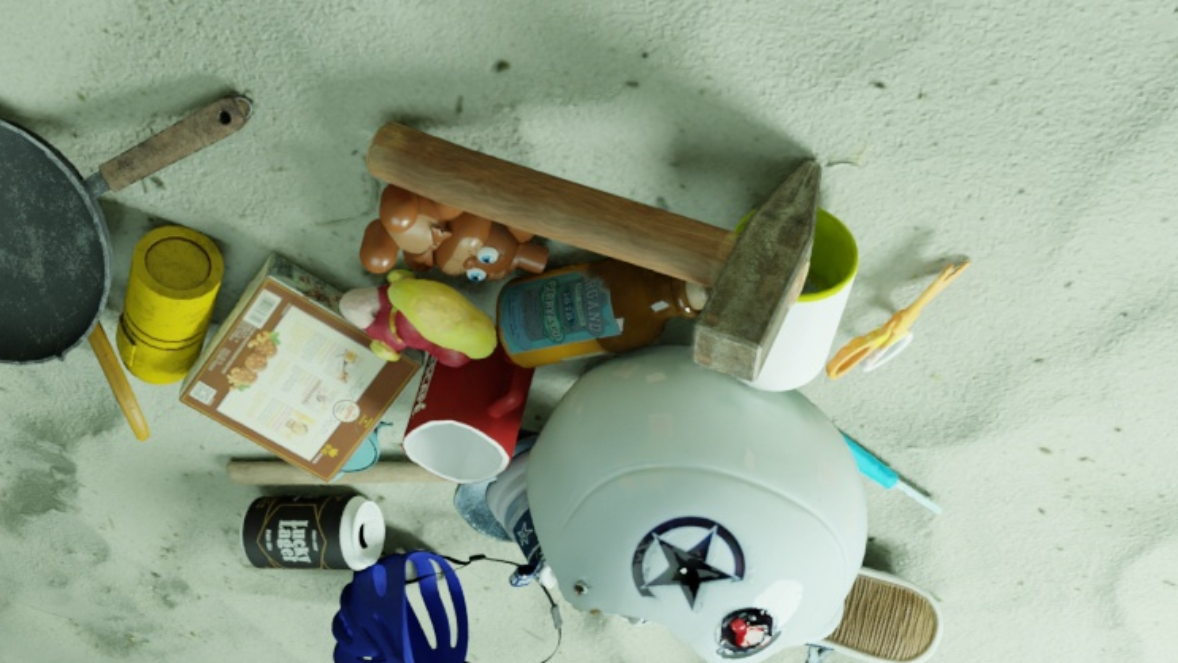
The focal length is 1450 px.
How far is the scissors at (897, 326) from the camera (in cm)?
100.4
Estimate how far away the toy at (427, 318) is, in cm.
107.6
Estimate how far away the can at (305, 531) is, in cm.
141.0
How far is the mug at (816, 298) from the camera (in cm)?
97.8
